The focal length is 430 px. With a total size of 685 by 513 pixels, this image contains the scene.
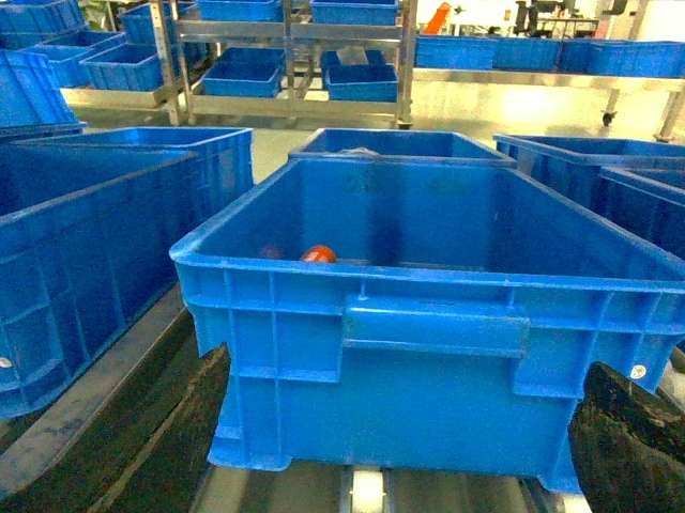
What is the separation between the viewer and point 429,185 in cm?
63.1

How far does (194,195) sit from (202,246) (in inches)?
16.94

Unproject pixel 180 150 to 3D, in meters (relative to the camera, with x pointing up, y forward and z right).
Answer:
(0.189, 0.691, -0.274)

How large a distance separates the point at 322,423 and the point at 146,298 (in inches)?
13.01

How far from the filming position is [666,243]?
514 mm

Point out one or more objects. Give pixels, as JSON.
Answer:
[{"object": "orange cap", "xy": [319, 254]}]

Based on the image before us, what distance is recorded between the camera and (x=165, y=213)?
1.852ft

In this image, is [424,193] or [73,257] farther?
[424,193]

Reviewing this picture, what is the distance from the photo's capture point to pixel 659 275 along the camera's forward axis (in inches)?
10.58

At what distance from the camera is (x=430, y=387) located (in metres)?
0.270

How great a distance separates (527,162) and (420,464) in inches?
28.68

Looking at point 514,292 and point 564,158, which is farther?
point 564,158

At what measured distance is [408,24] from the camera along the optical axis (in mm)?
2091

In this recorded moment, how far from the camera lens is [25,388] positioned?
13.40 inches

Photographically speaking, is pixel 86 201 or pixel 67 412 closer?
pixel 67 412

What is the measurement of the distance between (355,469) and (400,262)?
390 mm

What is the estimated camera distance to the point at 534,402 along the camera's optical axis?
0.272m

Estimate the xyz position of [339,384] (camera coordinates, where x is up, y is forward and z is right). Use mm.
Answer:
(-75, 275, -7)
